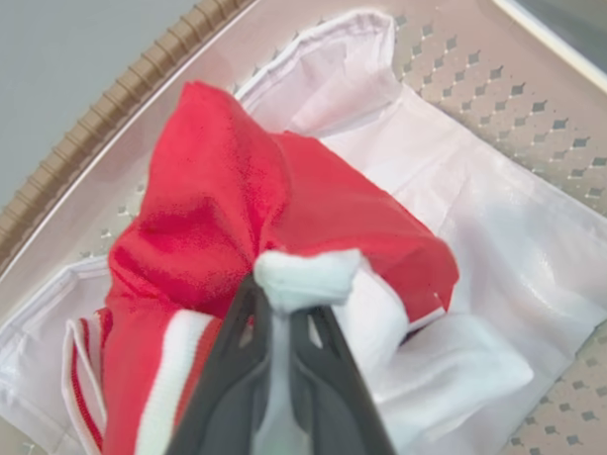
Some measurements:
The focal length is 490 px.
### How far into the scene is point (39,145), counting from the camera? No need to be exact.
about 0.32m

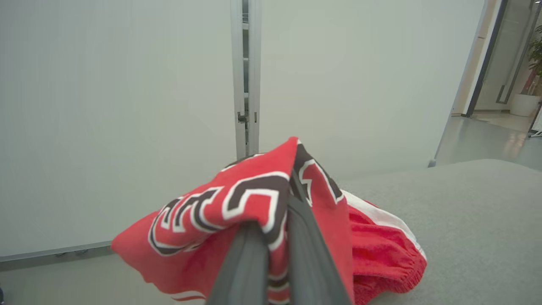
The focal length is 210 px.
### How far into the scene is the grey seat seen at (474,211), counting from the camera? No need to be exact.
about 0.42m

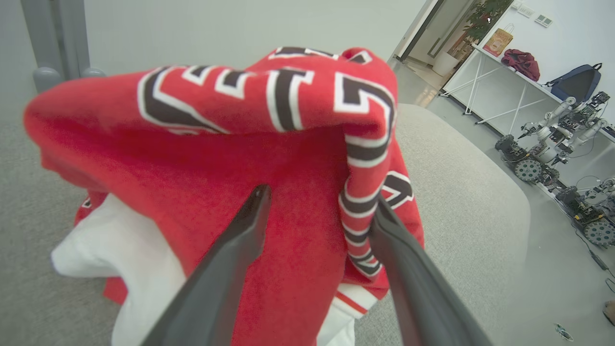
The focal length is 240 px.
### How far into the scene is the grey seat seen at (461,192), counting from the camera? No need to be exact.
about 0.45m

